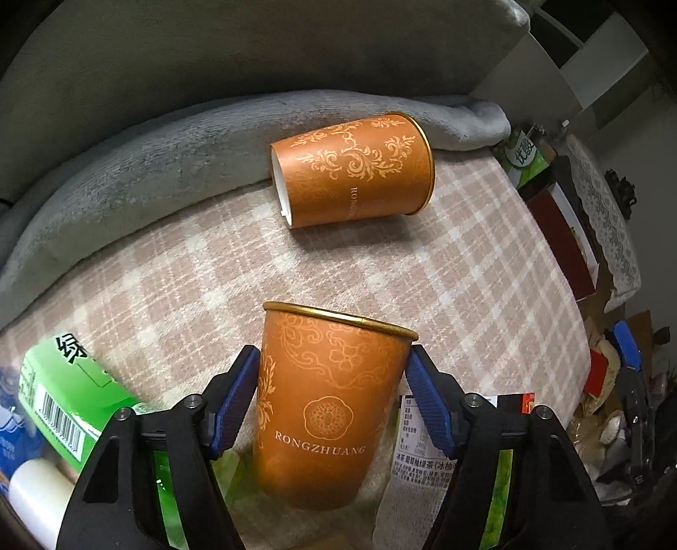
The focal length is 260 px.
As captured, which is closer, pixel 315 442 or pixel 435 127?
pixel 315 442

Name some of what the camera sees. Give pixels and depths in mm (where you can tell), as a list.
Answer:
- green bottle (72, 394)
- grey blanket roll (148, 169): 106 mm

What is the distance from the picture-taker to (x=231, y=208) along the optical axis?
15.5 cm

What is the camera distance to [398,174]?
0.424 feet

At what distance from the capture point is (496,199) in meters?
0.240

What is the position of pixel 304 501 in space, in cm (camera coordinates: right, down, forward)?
(-1.2, 8.9, 7.8)

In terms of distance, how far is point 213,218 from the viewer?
15.0 centimetres

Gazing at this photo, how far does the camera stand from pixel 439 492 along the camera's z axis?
7.6cm

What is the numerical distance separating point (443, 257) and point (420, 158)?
90mm

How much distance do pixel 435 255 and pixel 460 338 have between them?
0.219 ft

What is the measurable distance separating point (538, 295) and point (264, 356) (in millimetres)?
278

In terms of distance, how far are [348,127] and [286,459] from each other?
16.2 centimetres

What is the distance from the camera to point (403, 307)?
170 mm

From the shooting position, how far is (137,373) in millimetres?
112

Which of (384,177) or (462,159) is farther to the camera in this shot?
(462,159)

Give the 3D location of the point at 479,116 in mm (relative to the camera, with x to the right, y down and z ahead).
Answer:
(171, -194, 225)

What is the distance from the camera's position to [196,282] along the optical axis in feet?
0.451
